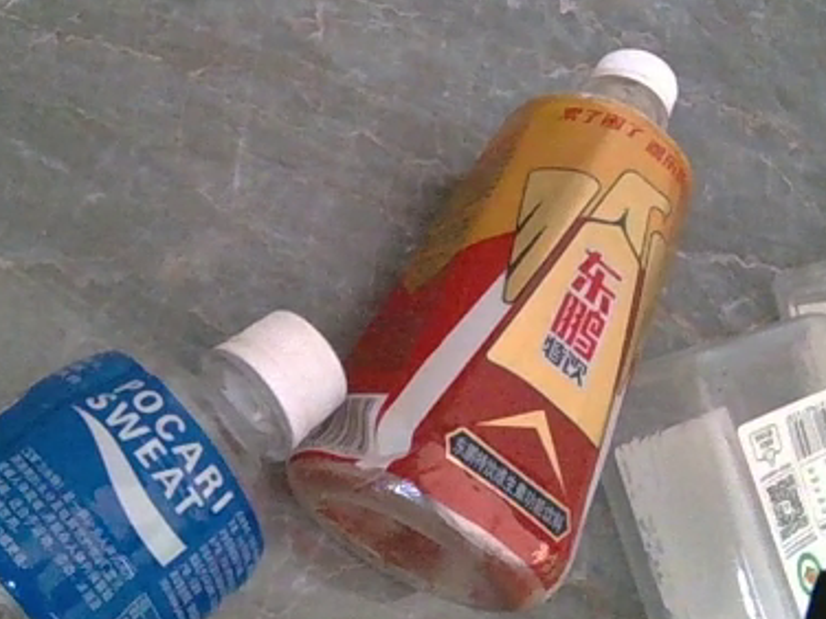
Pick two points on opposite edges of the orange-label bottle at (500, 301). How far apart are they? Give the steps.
Real size ≈ 6.7 cm
Endpoints: (416, 255), (628, 372)
Apparent size = √((628 - 416)² + (372 - 255)²) = 242 px
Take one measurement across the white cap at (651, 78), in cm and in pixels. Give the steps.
Real size ≈ 2.6 cm
Endpoints: (607, 55), (677, 92)
Apparent size = √((677 - 607)² + (92 - 55)²) = 79 px
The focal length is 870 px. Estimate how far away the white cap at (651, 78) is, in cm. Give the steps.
Depth = focal length · real size / apparent size = 870 · 2.6 / 79 = 28.6 cm
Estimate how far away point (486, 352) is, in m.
0.205
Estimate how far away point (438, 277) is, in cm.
23.1
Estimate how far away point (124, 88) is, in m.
0.255
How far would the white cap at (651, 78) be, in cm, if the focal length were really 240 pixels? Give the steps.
Depth = focal length · real size / apparent size = 240 · 2.6 / 79 = 7.9 cm
